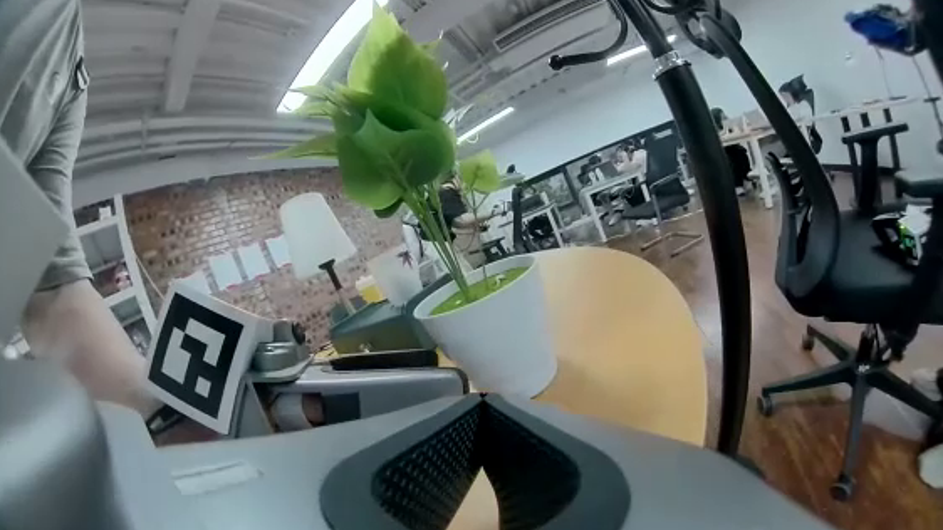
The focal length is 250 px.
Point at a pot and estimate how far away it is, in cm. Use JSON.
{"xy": [494, 329], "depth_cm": 15.2}
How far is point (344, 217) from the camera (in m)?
2.809
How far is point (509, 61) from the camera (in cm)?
260.1
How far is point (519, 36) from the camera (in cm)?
219.3
